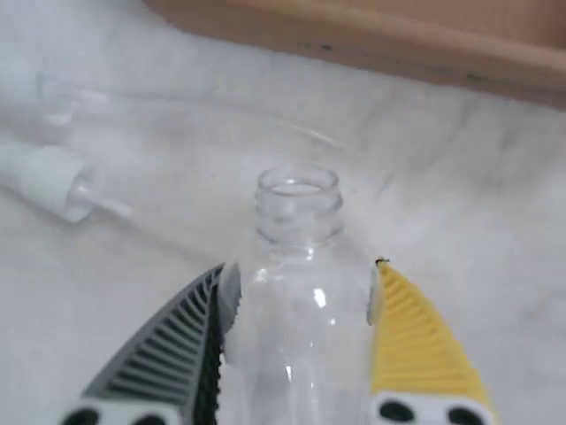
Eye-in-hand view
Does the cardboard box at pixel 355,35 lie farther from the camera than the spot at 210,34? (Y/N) N
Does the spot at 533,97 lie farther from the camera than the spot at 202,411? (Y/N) Y
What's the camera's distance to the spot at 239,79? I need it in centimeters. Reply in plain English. It's about 13.5 cm away.
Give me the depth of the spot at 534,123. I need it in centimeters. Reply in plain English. Maybe 13.5 cm.
